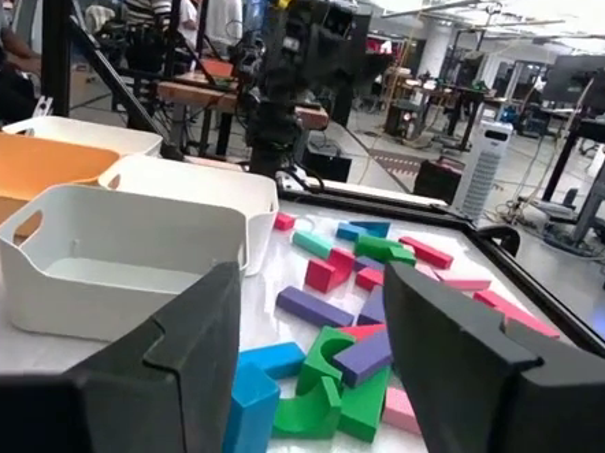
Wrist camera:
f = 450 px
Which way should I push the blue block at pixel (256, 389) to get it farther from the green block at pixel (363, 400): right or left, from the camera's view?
left
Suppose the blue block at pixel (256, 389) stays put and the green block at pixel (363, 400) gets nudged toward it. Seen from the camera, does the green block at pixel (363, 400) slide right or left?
left
